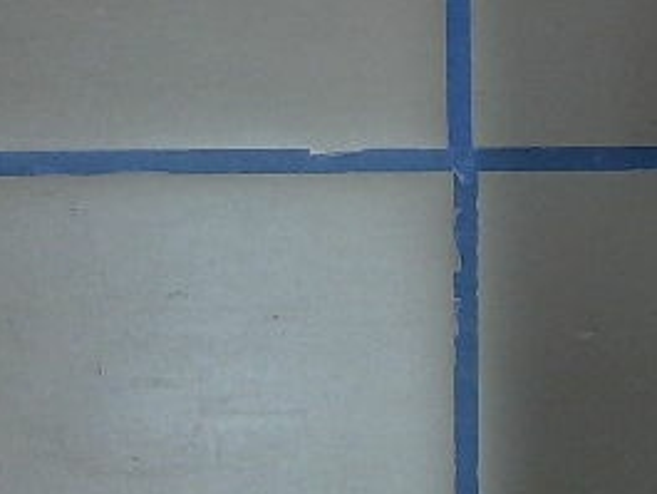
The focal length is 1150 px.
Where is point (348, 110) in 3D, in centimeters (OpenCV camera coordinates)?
(0.8, -5.6, 47.4)

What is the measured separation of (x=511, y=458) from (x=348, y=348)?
0.083 meters

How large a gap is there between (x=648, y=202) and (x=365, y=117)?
12.2 cm

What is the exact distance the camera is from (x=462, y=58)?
1.525 feet

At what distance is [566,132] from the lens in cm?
46.4

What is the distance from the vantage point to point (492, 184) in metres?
0.471

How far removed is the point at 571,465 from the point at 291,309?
13.5 cm

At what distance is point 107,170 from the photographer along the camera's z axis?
1.610ft

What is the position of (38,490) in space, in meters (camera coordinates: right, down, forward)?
(-0.119, 0.100, 0.514)

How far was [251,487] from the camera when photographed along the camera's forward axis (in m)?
0.502

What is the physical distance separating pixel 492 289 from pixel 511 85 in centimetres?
8.5

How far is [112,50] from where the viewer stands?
0.483 meters

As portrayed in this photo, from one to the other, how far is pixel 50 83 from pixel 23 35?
0.022 metres

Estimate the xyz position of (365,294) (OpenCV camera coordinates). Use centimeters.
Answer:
(1.6, 1.9, 48.4)

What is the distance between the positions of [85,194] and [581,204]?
204mm

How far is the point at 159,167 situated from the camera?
0.488 meters

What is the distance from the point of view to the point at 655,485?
1.575ft

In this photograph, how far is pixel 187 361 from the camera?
1.633 ft
